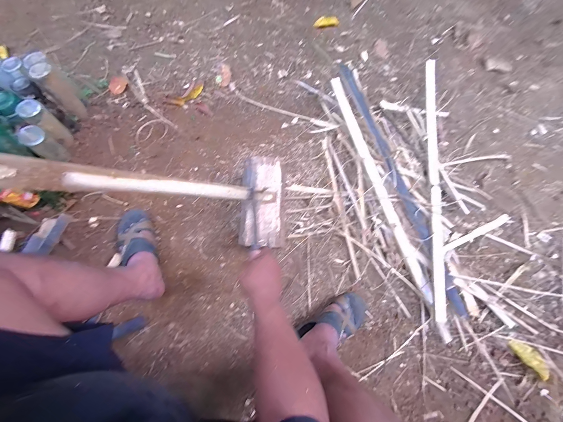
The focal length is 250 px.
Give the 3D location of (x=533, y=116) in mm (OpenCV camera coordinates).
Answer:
(959, -360, 970)

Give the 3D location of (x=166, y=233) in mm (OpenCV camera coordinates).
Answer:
(-360, 72, 800)

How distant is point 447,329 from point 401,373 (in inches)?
7.70

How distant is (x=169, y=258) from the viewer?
2.579ft

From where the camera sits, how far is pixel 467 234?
825mm

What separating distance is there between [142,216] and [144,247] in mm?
110

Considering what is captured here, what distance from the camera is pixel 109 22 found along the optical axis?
1.076 m

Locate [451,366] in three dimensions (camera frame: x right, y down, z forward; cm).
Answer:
(49.8, 45.7, 74.5)

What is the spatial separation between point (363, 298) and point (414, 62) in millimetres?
948

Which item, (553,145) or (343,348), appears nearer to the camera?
(343,348)

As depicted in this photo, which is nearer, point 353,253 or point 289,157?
point 353,253

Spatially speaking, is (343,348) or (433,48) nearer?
(343,348)

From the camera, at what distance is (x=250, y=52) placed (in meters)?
1.029

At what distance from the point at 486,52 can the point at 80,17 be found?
170.4 centimetres

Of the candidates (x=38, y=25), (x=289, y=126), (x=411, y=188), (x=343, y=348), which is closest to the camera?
(x=343, y=348)

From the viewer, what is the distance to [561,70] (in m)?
1.033

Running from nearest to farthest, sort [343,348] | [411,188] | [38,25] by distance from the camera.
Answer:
[343,348]
[411,188]
[38,25]

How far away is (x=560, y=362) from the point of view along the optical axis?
76.4cm

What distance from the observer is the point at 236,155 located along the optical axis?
89.4 cm

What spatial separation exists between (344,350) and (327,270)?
230 millimetres

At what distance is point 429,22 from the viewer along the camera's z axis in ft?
3.582

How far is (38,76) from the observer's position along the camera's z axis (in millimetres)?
728

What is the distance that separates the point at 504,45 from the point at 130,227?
160.2 centimetres
